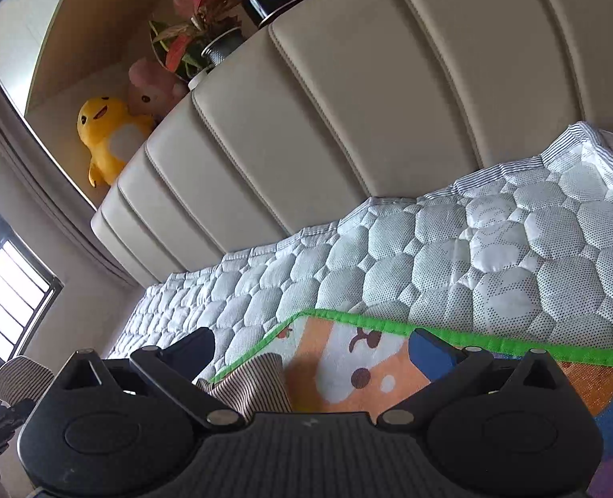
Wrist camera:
Judging by eye, the spot at column 544, row 265 is 22 centimeters from the camera.
The direct distance between the spot at column 226, row 89 and the spot at column 231, row 362 works out to 42 centimeters.
The spot at column 261, row 297 has a depth from the camera of 48 centimeters.
The distance from the camera to the spot at column 226, row 89 is 41 centimeters.
The vector from the spot at column 101, row 209 to the spot at column 544, row 265 has a length of 106 centimeters.
The spot at column 101, row 209 lies at roughly 78 centimeters from the camera.
The depth of the spot at column 529, row 88 is 26 centimeters.
Measured point to point, the spot at column 529, row 88 and the spot at column 190, row 211 are 67 centimeters apart.
